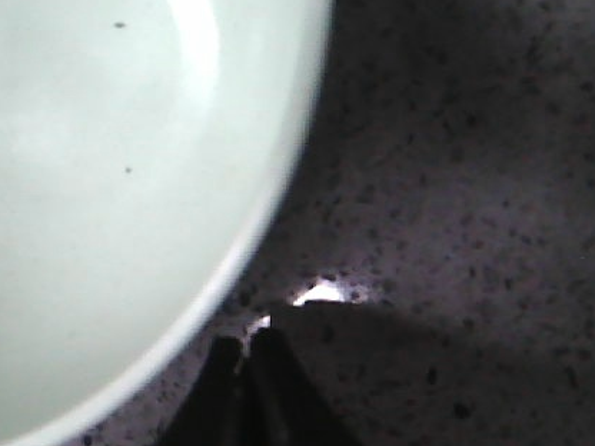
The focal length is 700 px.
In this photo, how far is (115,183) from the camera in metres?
0.14

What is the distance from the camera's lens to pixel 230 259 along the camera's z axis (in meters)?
0.08

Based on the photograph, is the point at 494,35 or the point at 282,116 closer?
the point at 282,116

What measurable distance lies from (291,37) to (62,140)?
0.08m

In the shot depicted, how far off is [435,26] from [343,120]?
0.078 ft

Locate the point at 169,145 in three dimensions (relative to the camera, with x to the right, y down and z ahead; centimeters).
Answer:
(-2.6, -1.6, 13.8)

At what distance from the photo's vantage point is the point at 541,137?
0.420 ft

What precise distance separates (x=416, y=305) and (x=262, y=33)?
57mm

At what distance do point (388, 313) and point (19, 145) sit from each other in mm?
83

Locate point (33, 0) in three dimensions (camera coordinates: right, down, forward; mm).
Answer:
(-55, -47, 144)

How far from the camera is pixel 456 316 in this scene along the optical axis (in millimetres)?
131

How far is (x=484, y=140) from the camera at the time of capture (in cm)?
13.0

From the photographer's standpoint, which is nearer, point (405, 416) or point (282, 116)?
point (282, 116)

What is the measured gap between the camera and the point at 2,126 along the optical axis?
145mm

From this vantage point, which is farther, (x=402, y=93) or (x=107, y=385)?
(x=402, y=93)

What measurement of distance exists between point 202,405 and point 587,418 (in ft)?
0.24

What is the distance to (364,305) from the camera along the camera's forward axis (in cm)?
13.4

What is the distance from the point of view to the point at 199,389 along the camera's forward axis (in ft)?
0.31

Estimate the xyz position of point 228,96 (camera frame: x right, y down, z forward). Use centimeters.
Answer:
(-1.3, -2.4, 13.2)

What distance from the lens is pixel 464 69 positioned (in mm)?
131

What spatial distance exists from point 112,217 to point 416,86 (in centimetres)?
6.4
